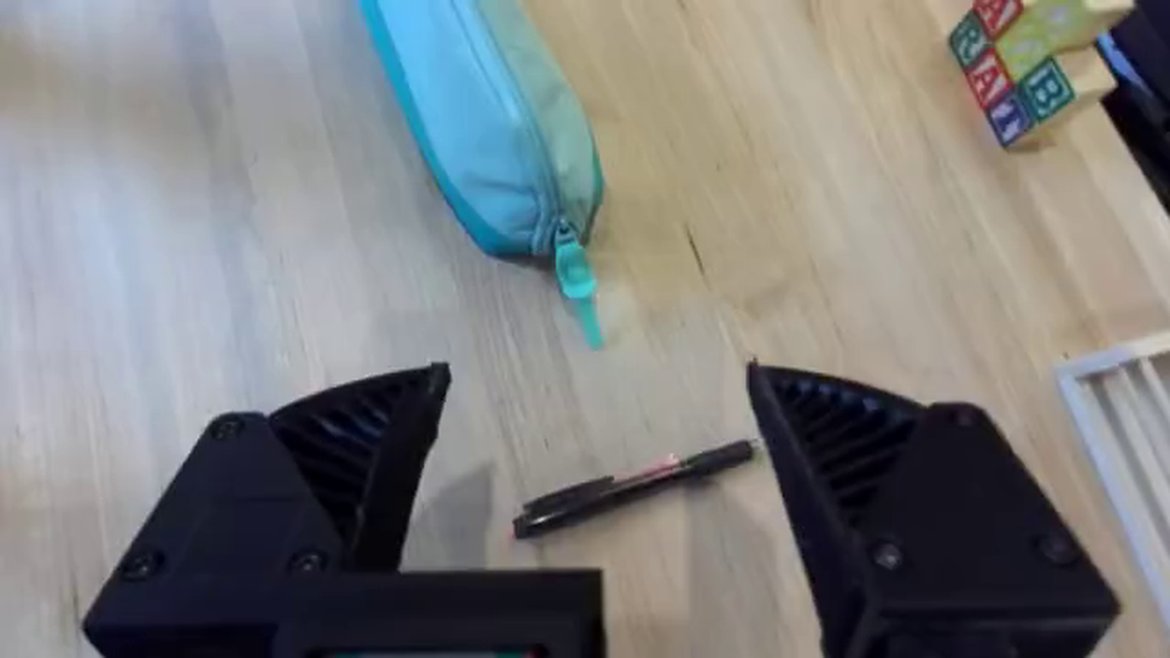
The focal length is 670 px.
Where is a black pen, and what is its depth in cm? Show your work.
Position in the image: (582, 501)
Opposite edges: (514, 524), (754, 444)
Size in pixels = √((754 − 514)² + (524 − 444)²) = 253 px
Real size ≈ 12.8 cm
Depth = focal length × real size ÷ size in pixels = 670 × 12.8 ÷ 253 = 33.9 cm
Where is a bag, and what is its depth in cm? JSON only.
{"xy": [489, 103], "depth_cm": 30.1}
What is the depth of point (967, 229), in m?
0.414
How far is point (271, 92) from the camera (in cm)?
38.6
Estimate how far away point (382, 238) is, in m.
0.367
